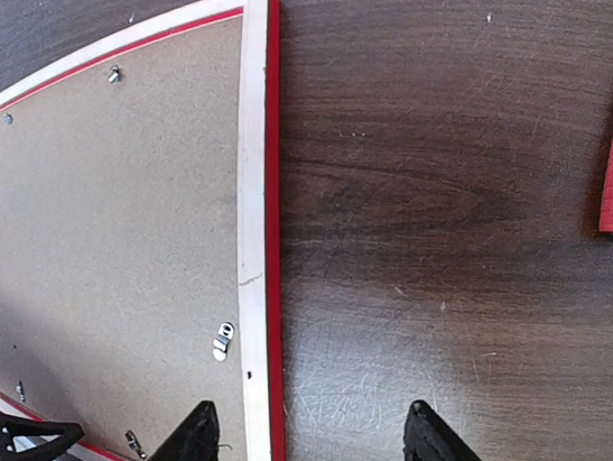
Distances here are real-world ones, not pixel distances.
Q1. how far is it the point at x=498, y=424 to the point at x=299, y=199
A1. 164mm

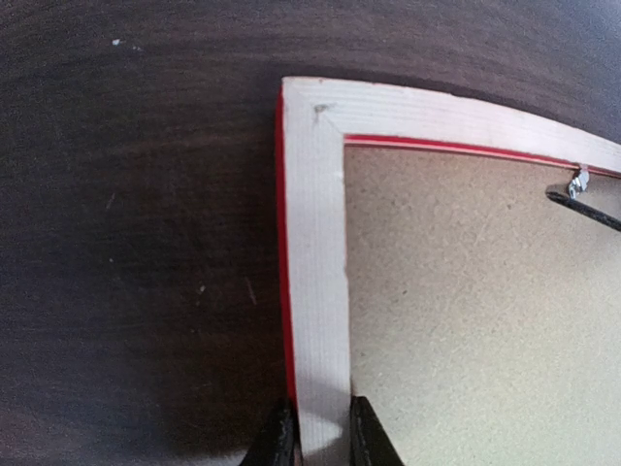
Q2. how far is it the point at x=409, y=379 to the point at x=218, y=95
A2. 111mm

